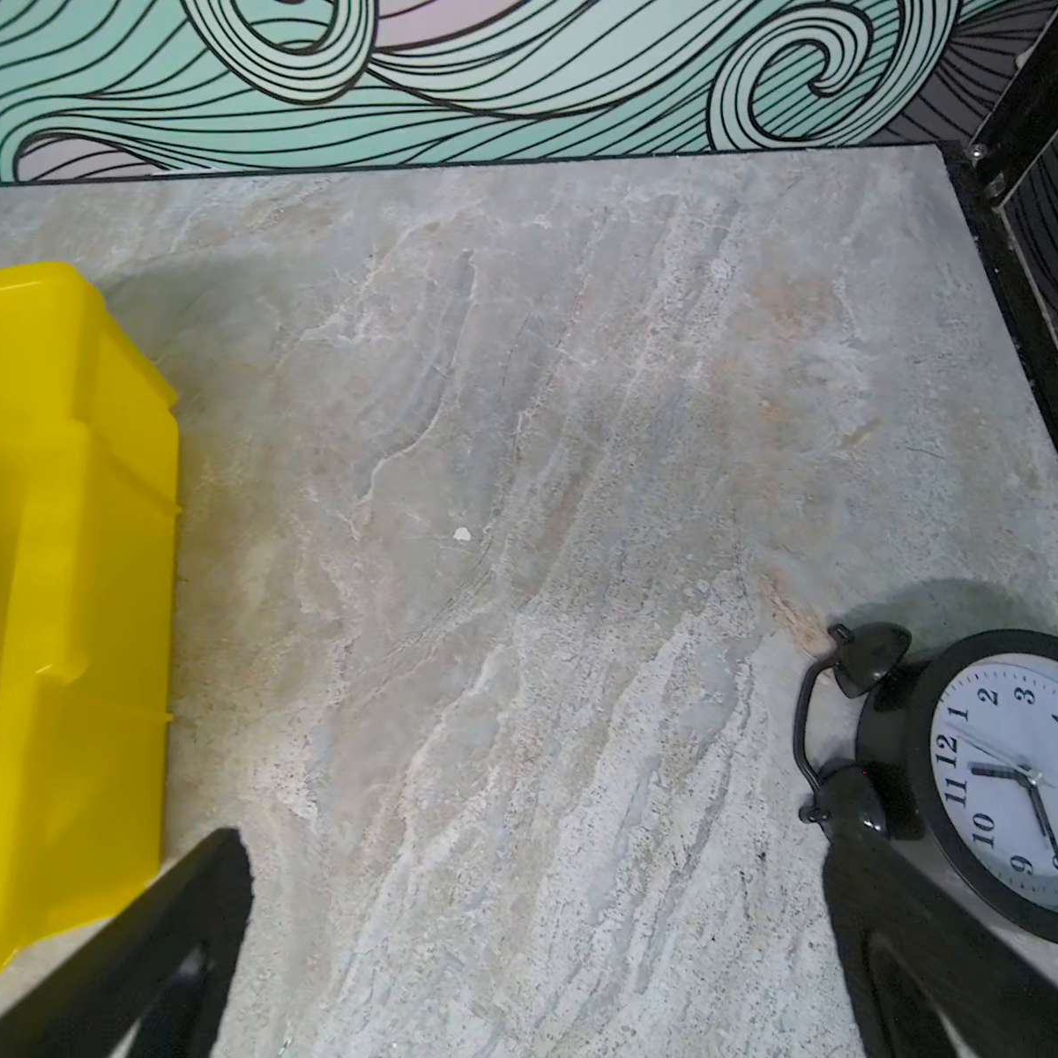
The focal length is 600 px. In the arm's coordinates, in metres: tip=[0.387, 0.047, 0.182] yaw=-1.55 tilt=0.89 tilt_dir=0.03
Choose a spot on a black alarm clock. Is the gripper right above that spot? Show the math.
Black alarm clock: at (1018, 762)
Where the gripper would land: (533, 826)
Error right in the image ≈ 0.187 m
Error up in the image ≈ 0.021 m
Image right, in the arm's axes = (cos(yaw), sin(yaw)) = (cos(-1.55), sin(-1.55)) = (0.021, -1.000)
Image up, in the arm's axes = (-sin(yaw), cos(yaw)) = (1.000, 0.021)
Move = error right × image right + error up × image up = 0.187 × (0.021, -1.000) + 0.021 × (1.000, 0.021) = (0.025, -0.187) m
Goal = tip + move = (0.387, 0.047) + (0.025, -0.187) = (0.412, -0.140) m
Length of the move = √(0.025² + (-0.187)²) = 0.189 m
Lined up (within 0.02 m)? 0.189 ≥ 0.02, so no
